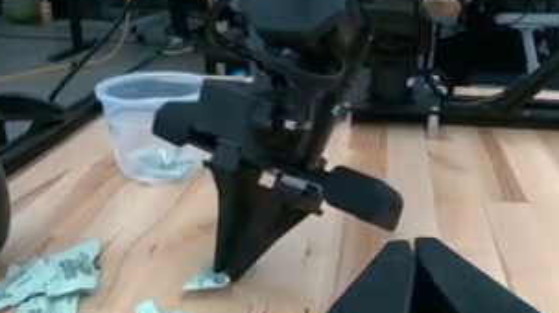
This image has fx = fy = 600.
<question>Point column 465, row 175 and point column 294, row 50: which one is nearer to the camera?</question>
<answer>That's point column 294, row 50.</answer>
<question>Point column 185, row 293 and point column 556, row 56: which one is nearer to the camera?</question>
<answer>That's point column 185, row 293.</answer>
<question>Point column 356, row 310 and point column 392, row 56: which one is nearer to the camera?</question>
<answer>That's point column 356, row 310.</answer>
